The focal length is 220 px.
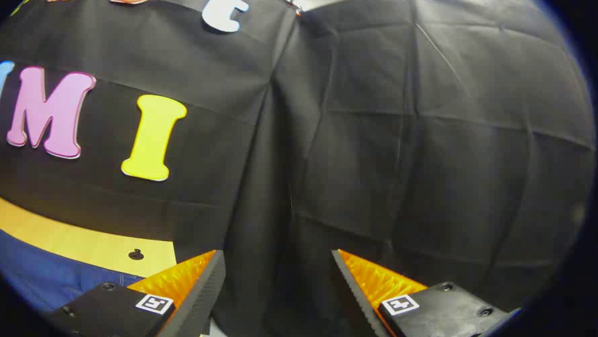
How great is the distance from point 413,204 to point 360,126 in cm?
28.9

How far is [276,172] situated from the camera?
0.778m

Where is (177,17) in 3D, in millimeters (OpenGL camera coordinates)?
(-402, 591, -475)

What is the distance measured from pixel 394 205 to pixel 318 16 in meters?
0.896

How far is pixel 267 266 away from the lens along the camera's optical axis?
73.4 cm

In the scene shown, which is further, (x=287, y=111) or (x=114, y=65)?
(x=287, y=111)

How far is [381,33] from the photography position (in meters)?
0.553

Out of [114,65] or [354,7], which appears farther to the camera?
[354,7]

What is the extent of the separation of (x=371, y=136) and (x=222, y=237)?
2.283ft

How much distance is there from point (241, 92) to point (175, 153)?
1.122 feet

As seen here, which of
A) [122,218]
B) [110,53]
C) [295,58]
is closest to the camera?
[110,53]

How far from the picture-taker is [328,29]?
0.687 meters

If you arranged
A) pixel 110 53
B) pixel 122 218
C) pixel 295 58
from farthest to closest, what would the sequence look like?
pixel 295 58 → pixel 122 218 → pixel 110 53

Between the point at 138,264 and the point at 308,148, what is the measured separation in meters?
0.695

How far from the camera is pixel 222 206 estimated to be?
2.510 ft

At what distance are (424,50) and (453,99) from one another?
0.646 feet

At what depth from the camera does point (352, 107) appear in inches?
24.27

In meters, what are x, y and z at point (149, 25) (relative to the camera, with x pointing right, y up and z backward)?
(-0.483, 0.539, -0.424)

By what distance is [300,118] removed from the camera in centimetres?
70.7

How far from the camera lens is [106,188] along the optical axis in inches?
18.54

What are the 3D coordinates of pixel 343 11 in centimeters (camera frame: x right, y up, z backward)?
(20.8, 71.5, -64.3)

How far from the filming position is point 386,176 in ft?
1.772

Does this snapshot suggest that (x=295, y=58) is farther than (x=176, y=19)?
Yes
